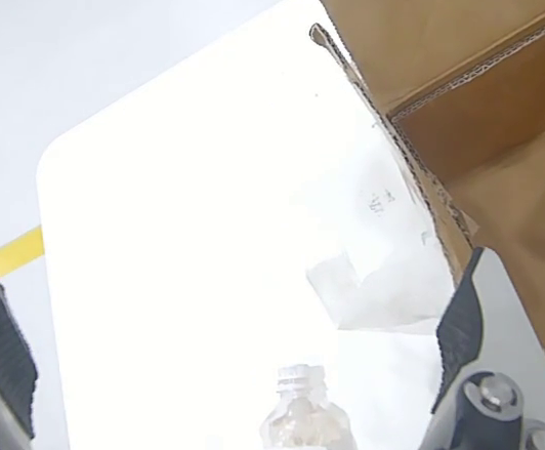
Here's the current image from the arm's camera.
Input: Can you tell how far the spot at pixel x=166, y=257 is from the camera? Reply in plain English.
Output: From the lens, the spot at pixel x=166, y=257 is about 54.0 centimetres away.
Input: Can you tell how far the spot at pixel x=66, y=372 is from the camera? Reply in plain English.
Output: From the lens, the spot at pixel x=66, y=372 is about 54.7 centimetres away.
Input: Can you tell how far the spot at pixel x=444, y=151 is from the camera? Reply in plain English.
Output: From the lens, the spot at pixel x=444, y=151 is about 39.2 centimetres away.
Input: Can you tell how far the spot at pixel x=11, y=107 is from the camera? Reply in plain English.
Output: From the lens, the spot at pixel x=11, y=107 is about 168.5 centimetres away.
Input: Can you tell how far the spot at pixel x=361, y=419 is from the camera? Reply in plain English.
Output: From the lens, the spot at pixel x=361, y=419 is about 42.7 centimetres away.
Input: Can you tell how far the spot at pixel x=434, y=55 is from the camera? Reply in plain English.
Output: From the lens, the spot at pixel x=434, y=55 is about 30.9 centimetres away.
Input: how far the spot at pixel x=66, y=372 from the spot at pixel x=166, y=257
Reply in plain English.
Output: The spot at pixel x=66, y=372 and the spot at pixel x=166, y=257 sit about 18.3 centimetres from each other.
